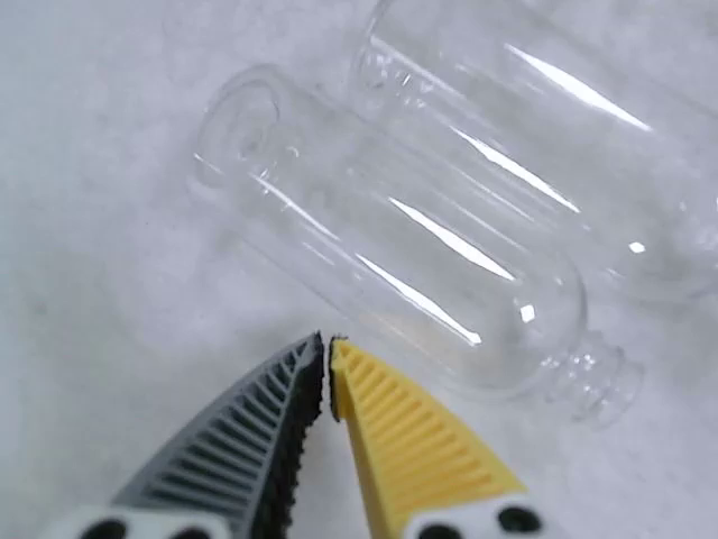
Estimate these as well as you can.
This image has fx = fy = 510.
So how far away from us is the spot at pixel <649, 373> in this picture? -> 13.8 centimeters.
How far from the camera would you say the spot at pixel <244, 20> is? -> 17.3 centimeters.
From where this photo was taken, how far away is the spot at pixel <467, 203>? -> 15.1 centimeters.
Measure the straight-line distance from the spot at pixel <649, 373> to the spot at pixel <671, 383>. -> 0.6 centimeters.
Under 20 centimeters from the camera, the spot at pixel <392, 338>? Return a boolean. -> True
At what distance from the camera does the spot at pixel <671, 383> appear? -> 13.6 centimeters.
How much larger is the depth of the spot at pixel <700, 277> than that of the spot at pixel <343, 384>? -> 2.2 centimeters.
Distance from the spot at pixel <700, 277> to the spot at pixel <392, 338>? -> 8.6 centimeters.
